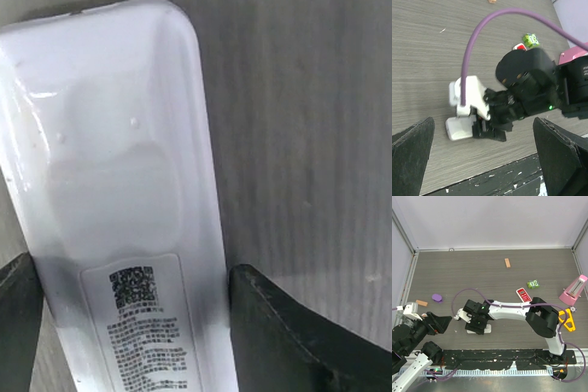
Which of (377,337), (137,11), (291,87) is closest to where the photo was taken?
(137,11)

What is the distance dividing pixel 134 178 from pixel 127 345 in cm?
4.9

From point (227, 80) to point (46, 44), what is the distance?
0.147 feet

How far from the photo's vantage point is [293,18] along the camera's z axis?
123 mm

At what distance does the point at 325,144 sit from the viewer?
5.41 inches

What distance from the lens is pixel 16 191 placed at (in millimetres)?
119

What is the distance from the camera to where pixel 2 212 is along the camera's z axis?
14.5cm

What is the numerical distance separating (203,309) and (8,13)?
0.287 ft

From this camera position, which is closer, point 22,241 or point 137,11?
point 137,11

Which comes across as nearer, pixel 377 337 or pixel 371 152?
pixel 371 152

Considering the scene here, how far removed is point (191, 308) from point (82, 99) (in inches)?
2.39

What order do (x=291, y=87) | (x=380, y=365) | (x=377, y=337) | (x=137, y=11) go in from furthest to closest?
(x=377, y=337)
(x=291, y=87)
(x=137, y=11)
(x=380, y=365)

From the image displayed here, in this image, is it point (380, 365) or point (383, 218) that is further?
point (383, 218)

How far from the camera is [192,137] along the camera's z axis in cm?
11.7

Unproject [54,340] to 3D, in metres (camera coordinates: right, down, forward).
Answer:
(-0.047, 0.048, 0.168)

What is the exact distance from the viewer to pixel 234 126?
13.5 centimetres

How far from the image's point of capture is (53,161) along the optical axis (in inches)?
4.50

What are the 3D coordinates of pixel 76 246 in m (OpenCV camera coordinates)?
(-0.029, 0.012, 0.124)

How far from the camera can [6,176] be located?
118 millimetres

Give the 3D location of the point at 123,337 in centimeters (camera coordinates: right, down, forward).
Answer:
(-2.0, 3.8, 13.7)

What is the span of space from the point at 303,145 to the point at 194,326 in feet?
0.181

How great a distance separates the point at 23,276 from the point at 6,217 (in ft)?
0.099

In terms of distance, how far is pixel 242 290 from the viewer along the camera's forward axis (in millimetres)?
127
